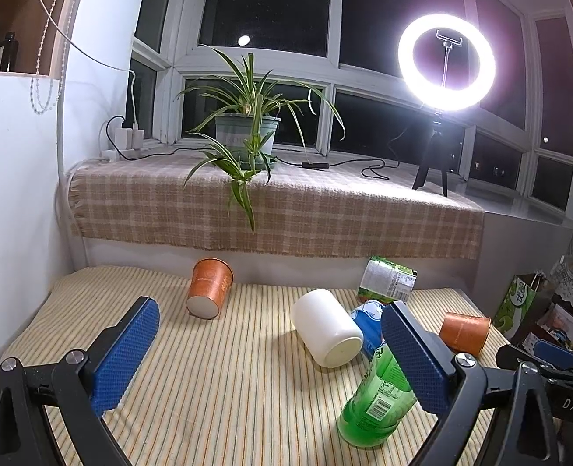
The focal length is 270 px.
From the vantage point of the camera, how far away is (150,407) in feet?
0.745

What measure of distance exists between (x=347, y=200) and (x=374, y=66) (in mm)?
995

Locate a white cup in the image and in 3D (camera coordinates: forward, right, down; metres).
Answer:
(325, 327), at (0.325, 0.051, 0.120)

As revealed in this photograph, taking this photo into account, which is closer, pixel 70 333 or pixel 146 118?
pixel 70 333

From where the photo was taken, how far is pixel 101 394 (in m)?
0.054

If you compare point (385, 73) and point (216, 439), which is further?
point (385, 73)

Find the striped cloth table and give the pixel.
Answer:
[223, 385]

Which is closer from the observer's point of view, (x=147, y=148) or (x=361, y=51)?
(x=147, y=148)

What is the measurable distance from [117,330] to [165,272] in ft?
1.523

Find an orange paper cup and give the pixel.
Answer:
(209, 287)

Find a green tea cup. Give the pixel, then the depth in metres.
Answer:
(375, 404), 0.195 metres

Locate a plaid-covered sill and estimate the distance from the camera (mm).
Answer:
[275, 206], 473 mm

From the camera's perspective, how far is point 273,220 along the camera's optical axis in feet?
1.584

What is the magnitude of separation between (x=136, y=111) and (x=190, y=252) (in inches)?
31.37

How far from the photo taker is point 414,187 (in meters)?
0.607

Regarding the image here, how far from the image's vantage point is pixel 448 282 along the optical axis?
1.980ft

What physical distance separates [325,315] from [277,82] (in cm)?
109.8

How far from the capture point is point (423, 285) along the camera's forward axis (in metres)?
0.586

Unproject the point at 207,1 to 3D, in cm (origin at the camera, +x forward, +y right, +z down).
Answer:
(87.3, -34.5, -108.4)

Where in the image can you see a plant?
(244, 123)

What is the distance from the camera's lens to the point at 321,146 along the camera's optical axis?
3.968 ft

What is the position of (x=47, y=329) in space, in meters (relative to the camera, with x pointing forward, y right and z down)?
(0.268, -0.357, 0.152)

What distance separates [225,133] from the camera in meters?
0.539
